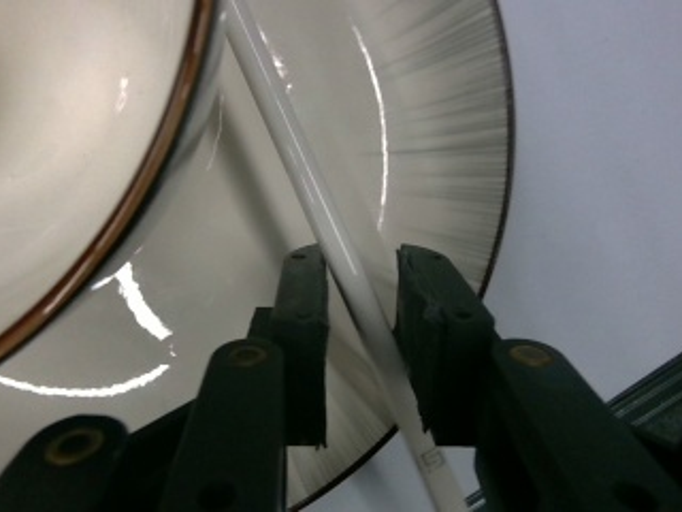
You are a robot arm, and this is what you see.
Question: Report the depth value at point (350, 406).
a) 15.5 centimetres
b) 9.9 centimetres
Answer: b

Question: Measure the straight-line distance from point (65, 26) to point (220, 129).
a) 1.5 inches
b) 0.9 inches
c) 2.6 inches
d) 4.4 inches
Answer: a

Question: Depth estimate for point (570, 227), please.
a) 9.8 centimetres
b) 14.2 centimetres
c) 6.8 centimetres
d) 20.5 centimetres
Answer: b

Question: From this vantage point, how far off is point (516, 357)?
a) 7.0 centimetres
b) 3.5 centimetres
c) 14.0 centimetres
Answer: a

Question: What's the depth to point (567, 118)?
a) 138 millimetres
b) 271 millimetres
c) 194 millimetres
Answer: a

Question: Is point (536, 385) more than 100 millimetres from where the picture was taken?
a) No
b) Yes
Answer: a

